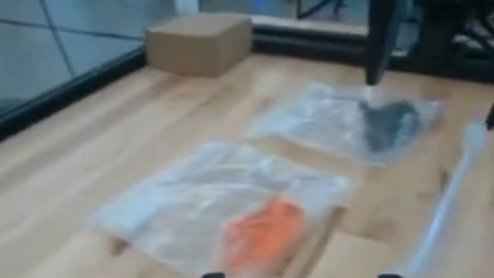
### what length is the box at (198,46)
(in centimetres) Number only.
14.2

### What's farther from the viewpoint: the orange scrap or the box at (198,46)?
box

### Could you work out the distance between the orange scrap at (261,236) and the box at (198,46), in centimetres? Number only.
35.4

